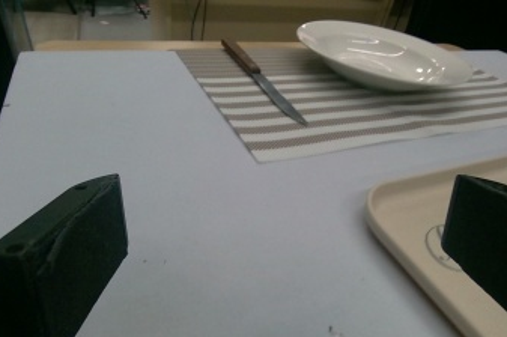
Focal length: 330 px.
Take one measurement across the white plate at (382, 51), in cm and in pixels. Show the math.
Actual span ≈ 19.7 cm
Edges: (298, 38), (468, 78)
Span in the image = √((468 − 298)² + (78 − 38)²) = 175 px
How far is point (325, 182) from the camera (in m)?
0.234
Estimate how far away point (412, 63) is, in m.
0.430
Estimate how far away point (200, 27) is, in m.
1.491
